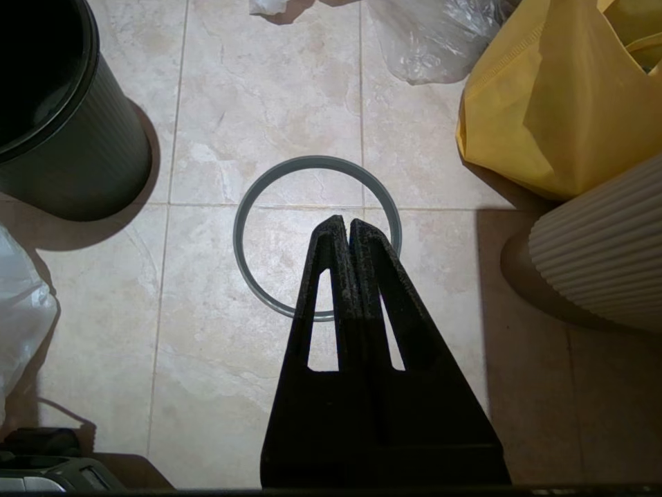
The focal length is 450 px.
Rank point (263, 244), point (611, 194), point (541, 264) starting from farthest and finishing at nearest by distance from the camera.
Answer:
point (263, 244), point (541, 264), point (611, 194)

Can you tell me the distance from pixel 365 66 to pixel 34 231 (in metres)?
0.59

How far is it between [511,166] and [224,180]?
42.4 cm

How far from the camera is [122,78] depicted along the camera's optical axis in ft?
2.36

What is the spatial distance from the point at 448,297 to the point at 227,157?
0.40 meters

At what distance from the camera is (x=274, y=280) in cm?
65.9

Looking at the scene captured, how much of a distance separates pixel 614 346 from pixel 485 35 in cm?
50.1

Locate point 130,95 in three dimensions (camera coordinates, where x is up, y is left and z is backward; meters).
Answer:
(0.250, 0.328, -0.708)

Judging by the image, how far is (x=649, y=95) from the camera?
1.361 ft

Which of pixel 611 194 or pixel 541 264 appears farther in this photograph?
pixel 541 264

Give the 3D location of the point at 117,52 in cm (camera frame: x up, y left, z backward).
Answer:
(33.2, 36.2, -73.3)

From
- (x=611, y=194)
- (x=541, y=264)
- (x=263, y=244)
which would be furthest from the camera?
(x=263, y=244)

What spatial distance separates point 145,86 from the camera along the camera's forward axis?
71.1cm

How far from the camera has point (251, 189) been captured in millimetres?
683

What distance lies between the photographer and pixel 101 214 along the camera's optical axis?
65.0 centimetres

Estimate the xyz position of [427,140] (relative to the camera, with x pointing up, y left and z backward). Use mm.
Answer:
(174, -155, -721)

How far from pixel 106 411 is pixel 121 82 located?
20.37 inches

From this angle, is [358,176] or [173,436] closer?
[173,436]

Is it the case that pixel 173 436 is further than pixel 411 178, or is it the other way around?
pixel 411 178

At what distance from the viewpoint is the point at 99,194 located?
591 mm

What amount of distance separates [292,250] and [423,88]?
1.134 feet

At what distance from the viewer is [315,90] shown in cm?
72.7

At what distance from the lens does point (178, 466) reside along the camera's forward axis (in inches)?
23.32
